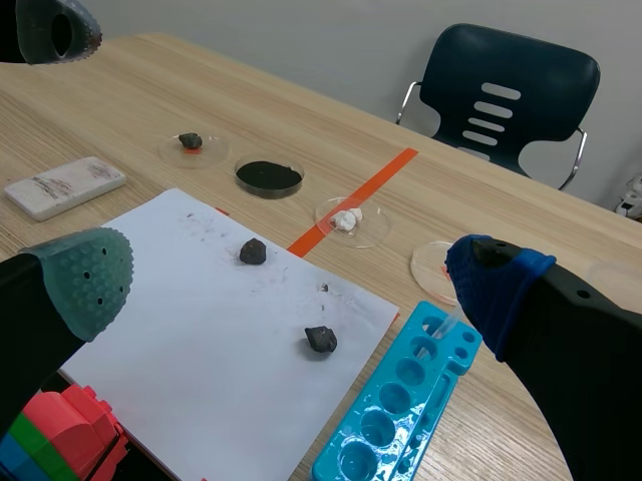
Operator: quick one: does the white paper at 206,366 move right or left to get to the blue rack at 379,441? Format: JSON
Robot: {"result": "right"}
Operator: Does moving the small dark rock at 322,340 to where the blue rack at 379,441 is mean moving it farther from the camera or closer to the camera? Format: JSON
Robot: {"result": "closer"}
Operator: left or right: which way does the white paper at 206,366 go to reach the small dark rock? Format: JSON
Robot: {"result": "right"}
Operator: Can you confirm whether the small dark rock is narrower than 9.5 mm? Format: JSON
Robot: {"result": false}
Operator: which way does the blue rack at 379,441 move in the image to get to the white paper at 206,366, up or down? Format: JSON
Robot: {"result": "up"}
